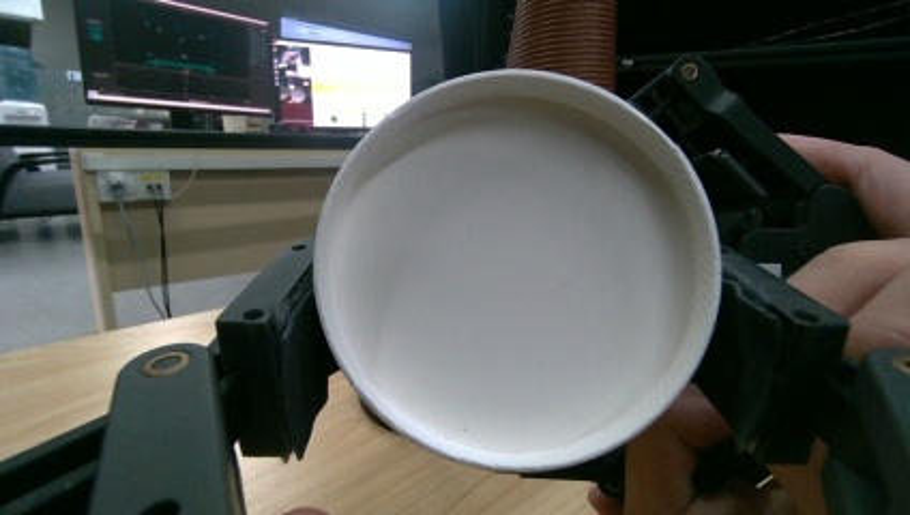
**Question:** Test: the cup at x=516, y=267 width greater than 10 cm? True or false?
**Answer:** false

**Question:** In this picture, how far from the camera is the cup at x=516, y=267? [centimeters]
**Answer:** Approximately 8.9 cm.

